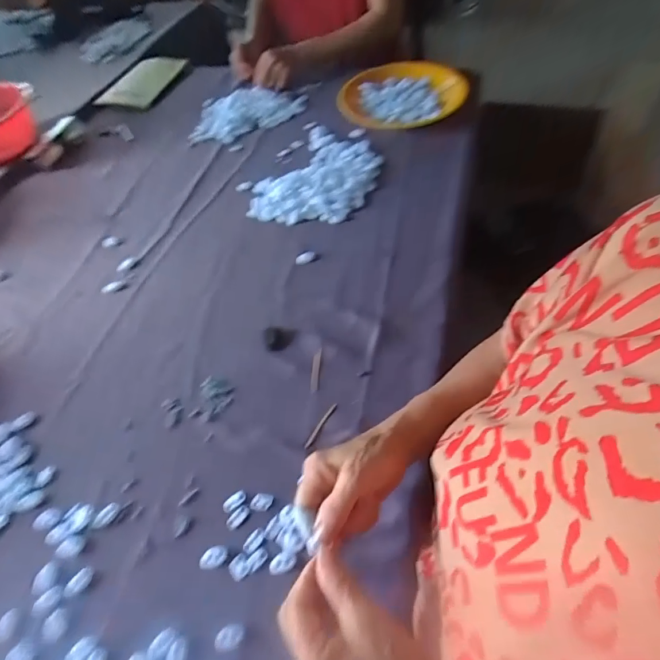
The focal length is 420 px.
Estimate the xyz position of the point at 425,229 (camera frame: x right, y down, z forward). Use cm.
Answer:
(22.6, -23.8, 98.3)

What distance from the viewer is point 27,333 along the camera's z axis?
1.975 ft

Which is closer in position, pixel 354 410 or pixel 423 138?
pixel 354 410

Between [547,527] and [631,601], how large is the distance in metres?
0.046

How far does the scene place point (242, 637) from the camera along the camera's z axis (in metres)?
0.371

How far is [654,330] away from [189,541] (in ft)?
1.413

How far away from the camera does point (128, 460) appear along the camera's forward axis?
48.1cm

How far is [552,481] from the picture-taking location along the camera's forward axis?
0.213 meters

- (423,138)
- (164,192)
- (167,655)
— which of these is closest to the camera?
(167,655)

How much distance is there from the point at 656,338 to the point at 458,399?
0.659ft

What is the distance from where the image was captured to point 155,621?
1.265 ft

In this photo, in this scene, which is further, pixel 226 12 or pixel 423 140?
pixel 226 12

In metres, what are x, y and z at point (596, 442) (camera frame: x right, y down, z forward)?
(0.126, 0.053, 0.198)

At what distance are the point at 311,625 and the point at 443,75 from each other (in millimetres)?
925

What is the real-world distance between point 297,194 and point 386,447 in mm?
482

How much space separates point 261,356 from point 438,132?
57.0cm

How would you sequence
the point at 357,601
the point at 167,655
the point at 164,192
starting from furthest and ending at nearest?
the point at 164,192, the point at 167,655, the point at 357,601

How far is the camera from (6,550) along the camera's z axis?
16.94 inches

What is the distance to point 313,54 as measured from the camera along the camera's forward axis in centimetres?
88.5

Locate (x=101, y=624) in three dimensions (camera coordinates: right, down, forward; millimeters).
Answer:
(-213, 275, 388)

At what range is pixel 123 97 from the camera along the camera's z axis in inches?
37.86

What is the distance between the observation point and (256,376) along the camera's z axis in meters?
0.527

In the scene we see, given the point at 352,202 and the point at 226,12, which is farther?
the point at 226,12
